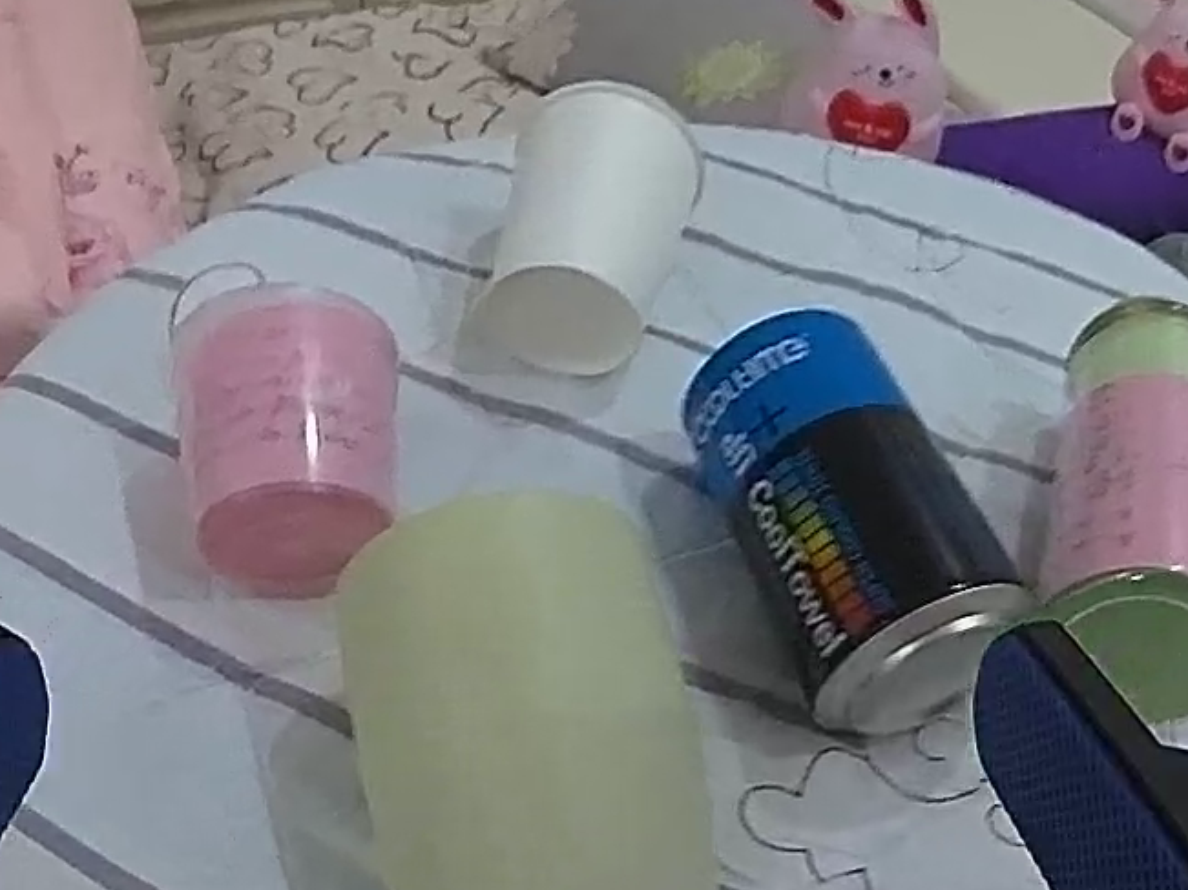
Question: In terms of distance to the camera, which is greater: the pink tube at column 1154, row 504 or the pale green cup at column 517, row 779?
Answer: pink tube

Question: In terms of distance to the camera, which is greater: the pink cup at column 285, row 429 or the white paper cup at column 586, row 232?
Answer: white paper cup

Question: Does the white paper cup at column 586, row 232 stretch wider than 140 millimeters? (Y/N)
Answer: N.

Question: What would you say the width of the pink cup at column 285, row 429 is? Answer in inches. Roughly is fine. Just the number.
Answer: 2

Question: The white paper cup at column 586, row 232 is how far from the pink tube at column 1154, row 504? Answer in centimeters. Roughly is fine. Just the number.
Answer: 19

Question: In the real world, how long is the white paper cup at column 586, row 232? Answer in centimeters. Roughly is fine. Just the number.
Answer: 10

